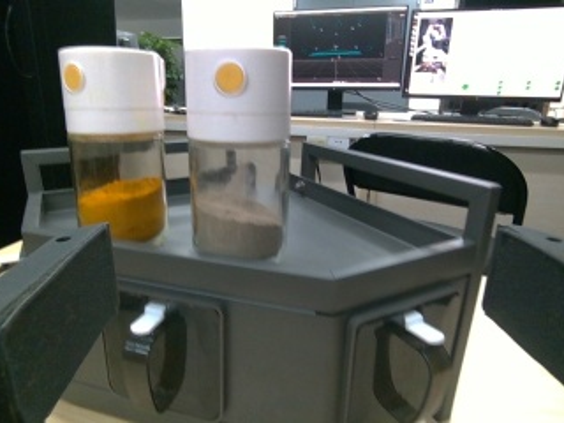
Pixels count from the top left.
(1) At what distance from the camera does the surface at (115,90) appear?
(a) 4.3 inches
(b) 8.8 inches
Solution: b
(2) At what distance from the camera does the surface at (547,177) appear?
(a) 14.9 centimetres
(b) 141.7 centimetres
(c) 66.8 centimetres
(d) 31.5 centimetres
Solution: b
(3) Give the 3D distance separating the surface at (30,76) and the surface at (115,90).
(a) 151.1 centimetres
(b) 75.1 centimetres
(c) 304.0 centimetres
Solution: a
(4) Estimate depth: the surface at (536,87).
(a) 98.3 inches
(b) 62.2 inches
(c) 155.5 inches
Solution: b
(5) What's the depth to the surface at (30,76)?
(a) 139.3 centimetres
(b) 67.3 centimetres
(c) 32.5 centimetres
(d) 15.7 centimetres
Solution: a
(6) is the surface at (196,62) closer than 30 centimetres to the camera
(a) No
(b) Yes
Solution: b
